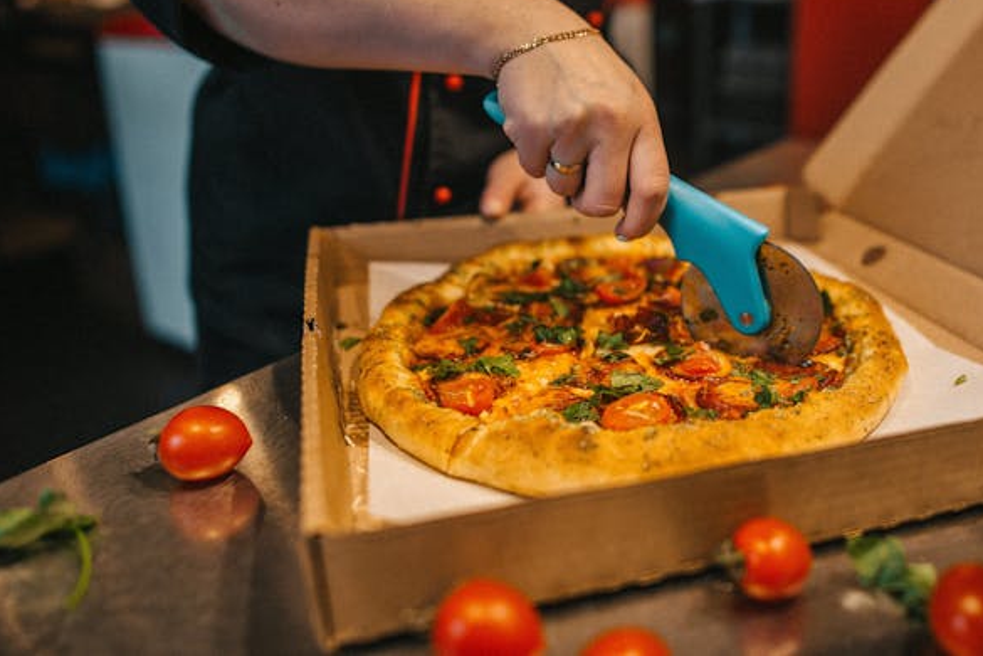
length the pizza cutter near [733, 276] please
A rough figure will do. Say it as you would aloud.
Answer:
twenty-two centimetres
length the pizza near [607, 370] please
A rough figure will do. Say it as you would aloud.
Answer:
twenty-eight centimetres
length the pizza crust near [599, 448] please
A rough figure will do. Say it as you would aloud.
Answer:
twenty-five centimetres
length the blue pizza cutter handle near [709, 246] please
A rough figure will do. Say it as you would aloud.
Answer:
nineteen centimetres
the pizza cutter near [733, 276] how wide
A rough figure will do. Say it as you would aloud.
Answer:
six centimetres
